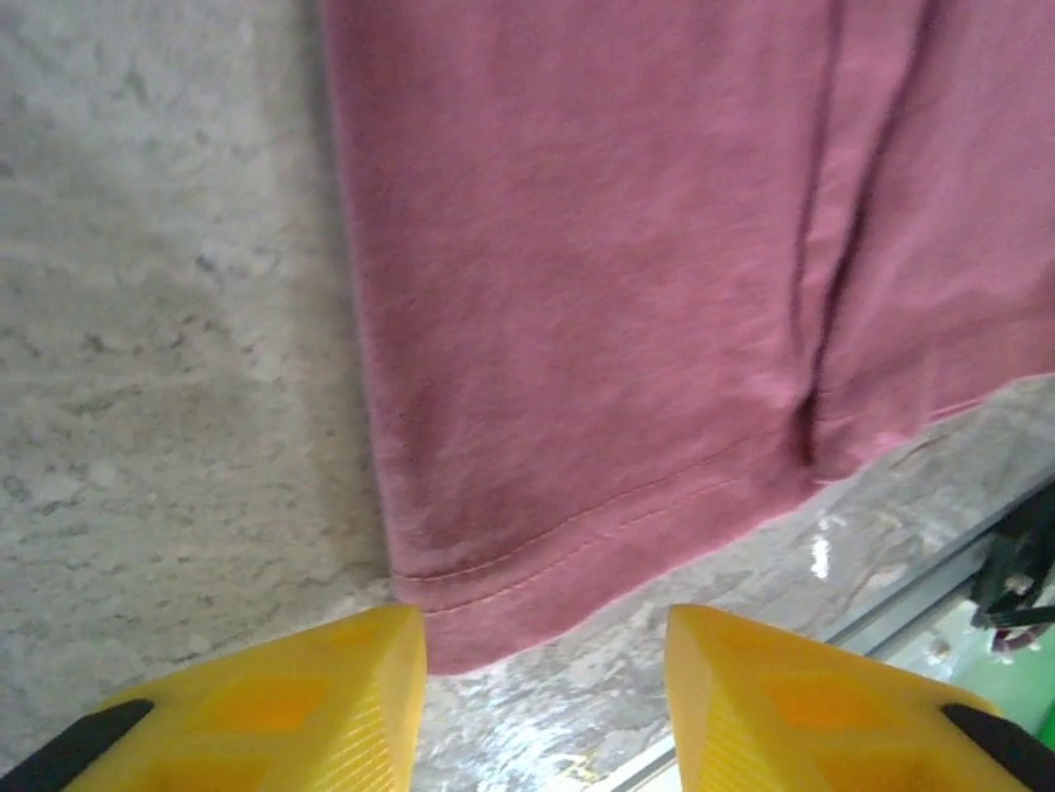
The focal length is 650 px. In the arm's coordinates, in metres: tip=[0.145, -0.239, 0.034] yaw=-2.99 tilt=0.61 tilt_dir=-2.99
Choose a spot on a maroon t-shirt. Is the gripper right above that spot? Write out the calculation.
Maroon t-shirt: at (658, 281)
Where the gripper would land: (500, 591)
Error right in the picture ≈ 0.033 m
Error up in the picture ≈ 0.044 m
Picture right, in the arm's axes = (cos(yaw), sin(yaw)) = (cos(-2.99), sin(-2.99)) = (-0.989, -0.151)
Picture up, in the arm's axes = (-sin(yaw), cos(yaw)) = (0.151, -0.989)
Move = error right × picture right + error up × picture up = 0.033 × (-0.989, -0.151) + 0.044 × (0.151, -0.989) = (-0.026, -0.048) m
Target = tip + move = (0.145, -0.239) + (-0.026, -0.048) = (0.119, -0.287) m
Length of the move = √((-0.026)² + (-0.048)²) = 0.055 m
Lined up (within 0.02 m)? 0.055 ≥ 0.02, so no
